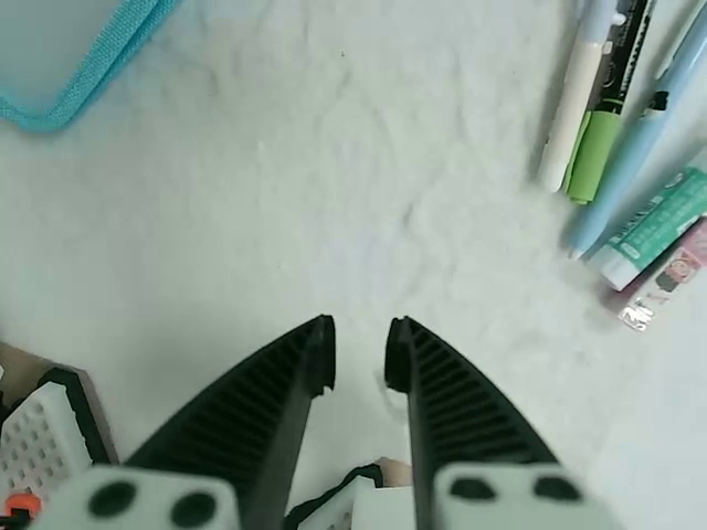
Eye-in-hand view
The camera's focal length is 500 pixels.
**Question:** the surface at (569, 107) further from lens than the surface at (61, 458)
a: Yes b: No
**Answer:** b

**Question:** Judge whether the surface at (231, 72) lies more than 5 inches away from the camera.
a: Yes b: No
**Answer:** a

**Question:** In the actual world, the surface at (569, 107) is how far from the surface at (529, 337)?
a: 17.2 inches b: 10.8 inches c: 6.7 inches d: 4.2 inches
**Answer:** d

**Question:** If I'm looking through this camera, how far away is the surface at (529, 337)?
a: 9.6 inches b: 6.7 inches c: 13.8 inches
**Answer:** a

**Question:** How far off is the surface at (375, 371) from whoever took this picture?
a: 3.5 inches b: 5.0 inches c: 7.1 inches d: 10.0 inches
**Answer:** d

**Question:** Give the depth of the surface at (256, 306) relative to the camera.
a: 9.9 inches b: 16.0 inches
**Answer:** a

